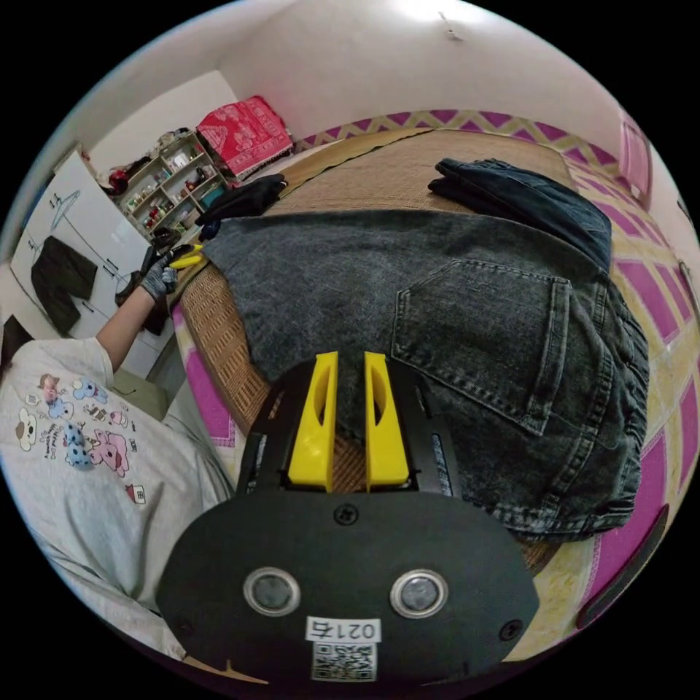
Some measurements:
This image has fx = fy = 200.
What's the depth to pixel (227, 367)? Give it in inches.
11.3
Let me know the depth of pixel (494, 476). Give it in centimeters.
11.2
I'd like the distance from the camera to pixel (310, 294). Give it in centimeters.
27.7
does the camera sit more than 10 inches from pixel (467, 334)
no
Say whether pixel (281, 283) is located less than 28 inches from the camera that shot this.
yes
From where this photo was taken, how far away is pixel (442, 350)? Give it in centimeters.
16.8
